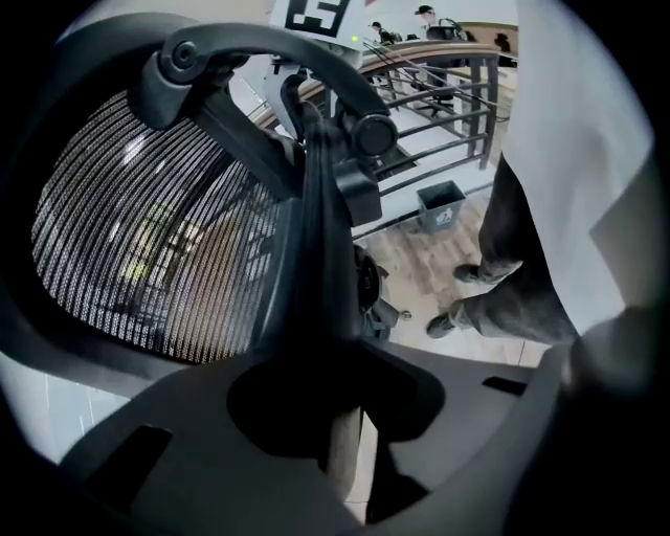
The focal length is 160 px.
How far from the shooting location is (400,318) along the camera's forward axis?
0.903m

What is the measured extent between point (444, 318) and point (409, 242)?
55.0 cm

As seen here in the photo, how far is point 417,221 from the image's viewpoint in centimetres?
106.3

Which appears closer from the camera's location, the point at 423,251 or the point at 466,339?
the point at 466,339

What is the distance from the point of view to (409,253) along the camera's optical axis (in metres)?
1.014

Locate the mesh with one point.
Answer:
(157,241)

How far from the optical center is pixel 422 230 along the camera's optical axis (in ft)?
3.361

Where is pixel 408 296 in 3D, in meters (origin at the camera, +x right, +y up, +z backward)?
(0.469, -0.196, -0.928)

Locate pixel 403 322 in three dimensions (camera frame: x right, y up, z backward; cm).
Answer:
(42.3, -35.1, -88.6)

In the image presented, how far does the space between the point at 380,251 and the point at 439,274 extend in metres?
0.427

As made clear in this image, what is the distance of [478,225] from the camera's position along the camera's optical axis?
84.9cm

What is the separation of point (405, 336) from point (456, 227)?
31.98 inches

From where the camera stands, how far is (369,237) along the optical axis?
119.3 cm

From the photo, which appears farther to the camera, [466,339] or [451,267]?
[451,267]

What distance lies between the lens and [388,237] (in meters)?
1.122

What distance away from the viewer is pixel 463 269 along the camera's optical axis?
794 millimetres

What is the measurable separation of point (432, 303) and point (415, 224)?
0.570 meters
